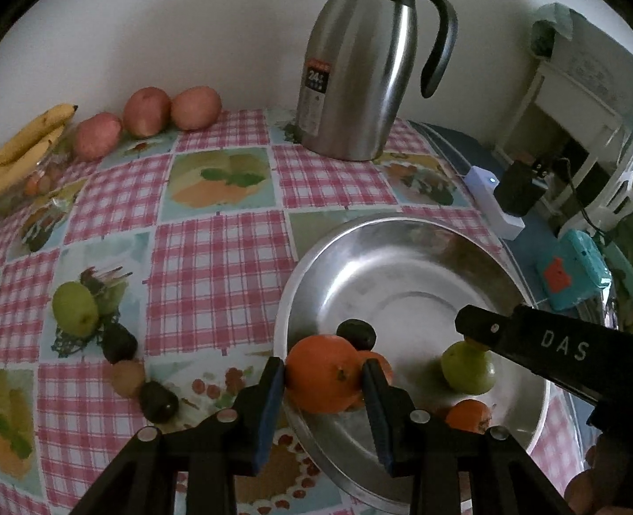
point [158, 438] z-depth - 2.3 inches
viewer distance to point [407, 343] - 7.5 inches
point [481, 149] to point [343, 355] depth separation - 13.6 inches
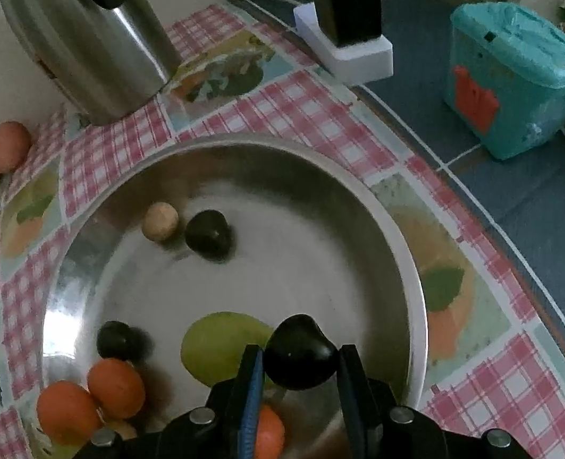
point [351, 177] z-depth - 6.2 inches
viewer distance to point [51, 212] - 10.1 inches
point [191, 257] to point [454, 392] depth separation - 2.7 inches
